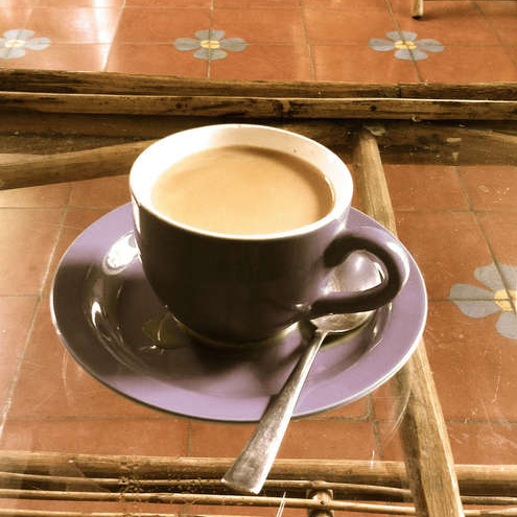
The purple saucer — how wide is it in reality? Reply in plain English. It measures about 139 mm.
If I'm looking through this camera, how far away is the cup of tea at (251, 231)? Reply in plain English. 380 mm or so.
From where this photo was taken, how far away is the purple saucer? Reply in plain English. 384 mm, roughly.
